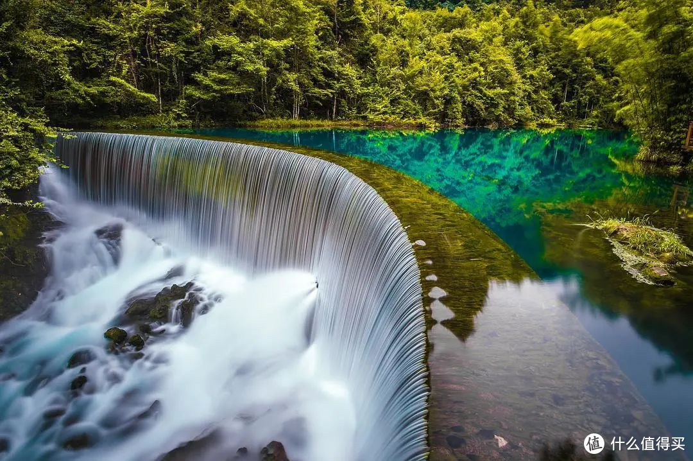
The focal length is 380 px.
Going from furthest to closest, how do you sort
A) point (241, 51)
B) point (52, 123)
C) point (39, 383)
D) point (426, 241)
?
point (241, 51)
point (52, 123)
point (39, 383)
point (426, 241)

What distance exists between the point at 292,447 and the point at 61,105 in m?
16.2

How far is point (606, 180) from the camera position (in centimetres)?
1328

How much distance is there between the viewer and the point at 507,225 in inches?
340

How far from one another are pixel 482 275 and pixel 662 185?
36.6 ft

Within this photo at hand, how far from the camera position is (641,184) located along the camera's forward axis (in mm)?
12000

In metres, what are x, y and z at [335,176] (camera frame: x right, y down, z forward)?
(-0.20, -1.04, 7.30)

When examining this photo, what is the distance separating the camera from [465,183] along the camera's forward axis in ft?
41.9

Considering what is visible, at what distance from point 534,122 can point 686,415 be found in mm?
37758

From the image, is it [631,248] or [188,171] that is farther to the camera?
[188,171]

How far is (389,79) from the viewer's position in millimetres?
28094

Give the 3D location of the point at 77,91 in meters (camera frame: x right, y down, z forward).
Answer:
(-10.31, -5.33, 14.62)

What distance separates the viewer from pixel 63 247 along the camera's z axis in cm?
895

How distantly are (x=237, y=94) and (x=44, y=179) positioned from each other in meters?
13.0

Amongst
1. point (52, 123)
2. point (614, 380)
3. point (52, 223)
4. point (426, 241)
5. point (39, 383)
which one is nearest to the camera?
point (614, 380)

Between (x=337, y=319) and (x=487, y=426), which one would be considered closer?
(x=487, y=426)

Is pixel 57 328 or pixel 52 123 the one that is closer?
pixel 57 328

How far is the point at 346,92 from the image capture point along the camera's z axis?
25.5 metres

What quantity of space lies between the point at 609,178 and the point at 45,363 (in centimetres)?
1658

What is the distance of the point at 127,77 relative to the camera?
60.4 ft

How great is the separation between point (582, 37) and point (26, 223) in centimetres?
1791

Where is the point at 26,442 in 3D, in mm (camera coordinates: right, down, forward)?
(-4173, 2767, 4969)

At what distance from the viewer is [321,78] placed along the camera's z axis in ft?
78.1
